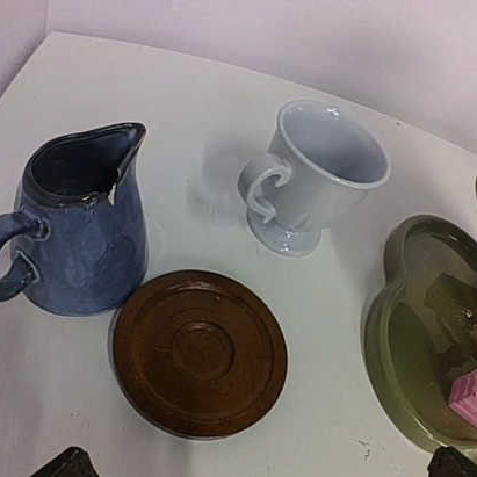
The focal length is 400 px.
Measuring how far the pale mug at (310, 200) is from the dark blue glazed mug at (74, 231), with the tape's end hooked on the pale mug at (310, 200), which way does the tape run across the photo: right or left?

left

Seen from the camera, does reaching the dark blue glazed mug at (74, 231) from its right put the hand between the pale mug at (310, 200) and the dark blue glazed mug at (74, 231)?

yes

